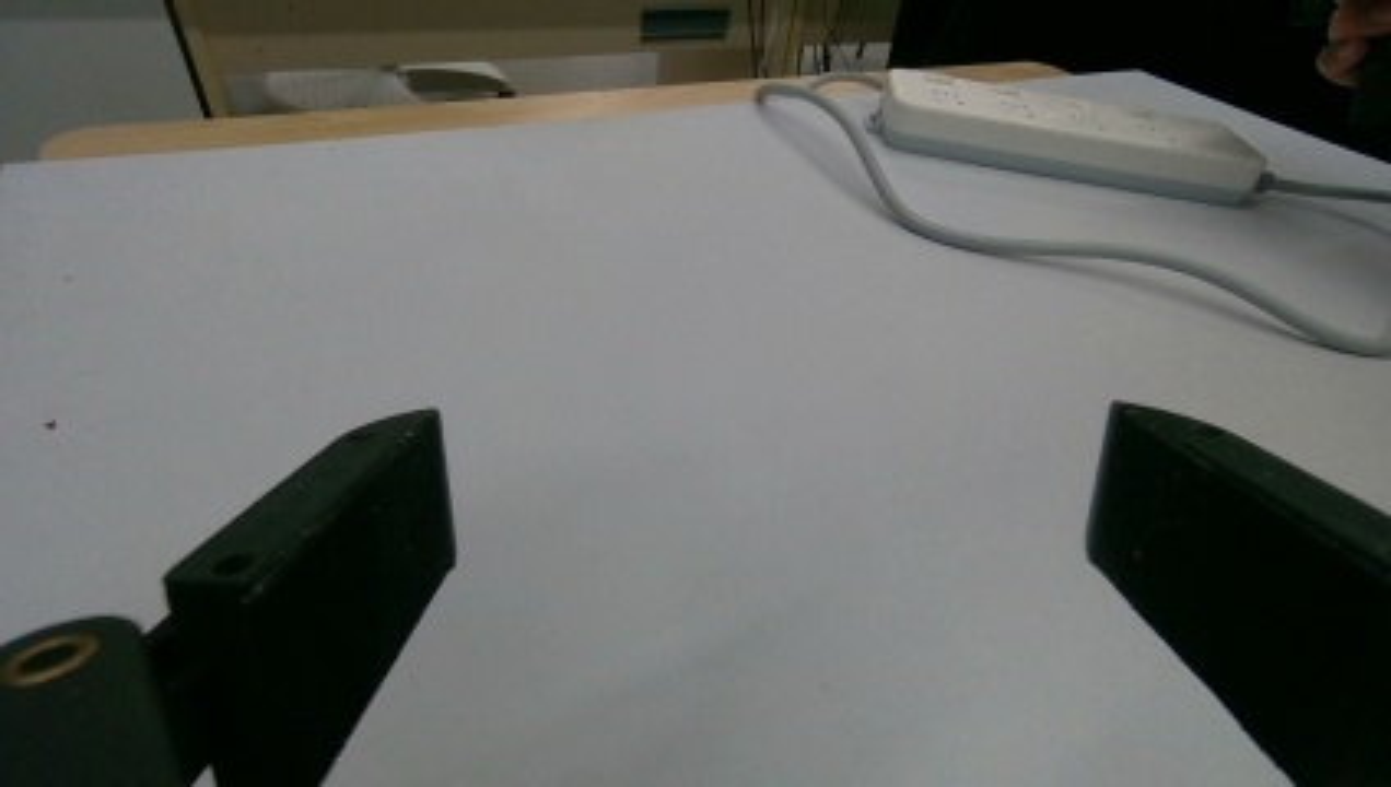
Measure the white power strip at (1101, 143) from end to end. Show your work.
Real span ≈ 22.0 cm
Opposite edges: (880, 106), (1262, 170)
Span in the image = √((1262 - 880)² + (170 - 106)²) = 387 px
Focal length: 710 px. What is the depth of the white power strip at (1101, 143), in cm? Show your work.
Distance from the camera = focal length · real span / span in the image = 710 · 22.0 / 387 = 40.4 cm
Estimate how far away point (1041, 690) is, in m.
0.170
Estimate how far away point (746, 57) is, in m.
1.596
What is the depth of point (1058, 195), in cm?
40.4
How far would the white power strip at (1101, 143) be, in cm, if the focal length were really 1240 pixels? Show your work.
Distance from the camera = focal length · real span / span in the image = 1240 · 22.0 / 387 = 70.5 cm
